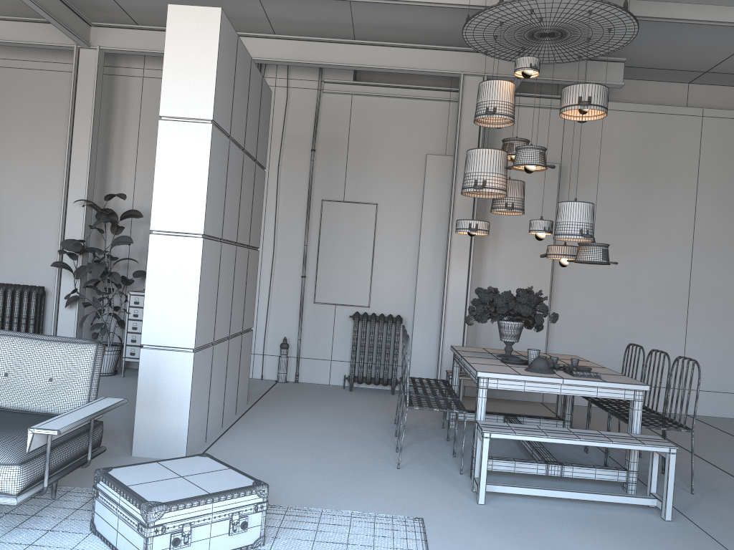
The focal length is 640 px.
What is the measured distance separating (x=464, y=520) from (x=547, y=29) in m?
4.09

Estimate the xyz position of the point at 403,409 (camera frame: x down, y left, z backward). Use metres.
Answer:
(1.10, -0.30, -5.18)

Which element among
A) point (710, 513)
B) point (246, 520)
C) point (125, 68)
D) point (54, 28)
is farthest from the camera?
point (125, 68)

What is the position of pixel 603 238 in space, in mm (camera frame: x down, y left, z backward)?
(-458, -2989, -8044)

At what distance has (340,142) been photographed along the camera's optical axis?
8.14 metres

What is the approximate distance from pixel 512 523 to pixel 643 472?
6.36 ft

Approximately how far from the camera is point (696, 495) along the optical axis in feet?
15.3

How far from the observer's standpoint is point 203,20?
4.54 meters

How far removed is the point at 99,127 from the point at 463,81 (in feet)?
15.3

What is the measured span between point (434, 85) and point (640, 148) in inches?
109

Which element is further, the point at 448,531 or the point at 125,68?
the point at 125,68

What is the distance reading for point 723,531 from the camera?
3.95 metres

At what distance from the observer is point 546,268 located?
25.9 ft

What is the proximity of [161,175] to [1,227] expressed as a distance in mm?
4954

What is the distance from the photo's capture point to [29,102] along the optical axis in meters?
8.25

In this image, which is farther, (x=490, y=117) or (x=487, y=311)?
(x=487, y=311)

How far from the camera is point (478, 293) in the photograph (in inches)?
226

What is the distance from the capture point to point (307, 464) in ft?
15.3

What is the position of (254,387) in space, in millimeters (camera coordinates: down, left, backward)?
(1333, 1342, -7556)

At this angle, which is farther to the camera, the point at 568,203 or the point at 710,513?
the point at 568,203

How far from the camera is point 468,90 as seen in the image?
748cm

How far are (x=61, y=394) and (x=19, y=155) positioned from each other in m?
5.92

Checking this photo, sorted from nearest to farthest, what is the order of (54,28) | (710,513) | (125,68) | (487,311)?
(710,513), (487,311), (54,28), (125,68)
